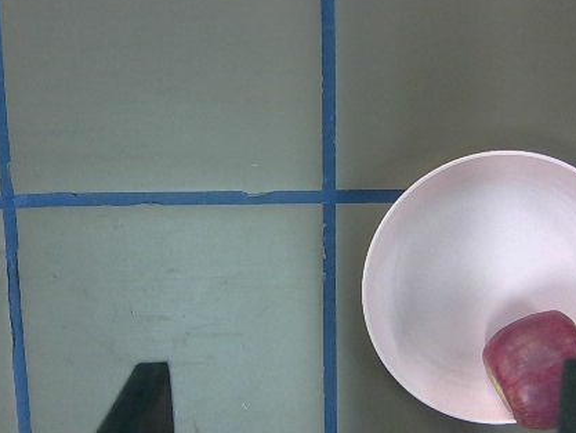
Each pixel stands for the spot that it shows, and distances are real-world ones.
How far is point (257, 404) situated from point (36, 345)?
0.174 meters

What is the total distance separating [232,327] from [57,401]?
0.489ft

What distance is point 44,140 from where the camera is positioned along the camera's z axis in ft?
1.567

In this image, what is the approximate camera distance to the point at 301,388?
49.3 centimetres

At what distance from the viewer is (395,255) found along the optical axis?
18.34 inches

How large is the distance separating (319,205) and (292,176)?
0.029 m

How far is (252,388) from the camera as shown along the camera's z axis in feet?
1.625

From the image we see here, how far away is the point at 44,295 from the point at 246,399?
17.1cm

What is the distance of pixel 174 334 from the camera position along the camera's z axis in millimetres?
493

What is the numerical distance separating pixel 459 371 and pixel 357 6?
0.904 ft

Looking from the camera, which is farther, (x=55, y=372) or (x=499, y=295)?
(x=55, y=372)

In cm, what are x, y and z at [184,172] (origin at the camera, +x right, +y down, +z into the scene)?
(-7.5, -3.2, 47.5)

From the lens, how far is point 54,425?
0.508 meters

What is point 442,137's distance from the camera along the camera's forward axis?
46.1 centimetres

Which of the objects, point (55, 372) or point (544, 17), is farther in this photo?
point (55, 372)

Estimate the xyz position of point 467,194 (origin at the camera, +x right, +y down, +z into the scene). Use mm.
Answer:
(129, -16, 459)

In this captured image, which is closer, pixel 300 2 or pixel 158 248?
pixel 300 2

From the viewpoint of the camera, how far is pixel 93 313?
494 mm

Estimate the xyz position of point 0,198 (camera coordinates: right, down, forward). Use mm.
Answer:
(-211, -13, 485)

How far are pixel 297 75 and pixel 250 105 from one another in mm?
40

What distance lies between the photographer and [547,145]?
0.458 meters
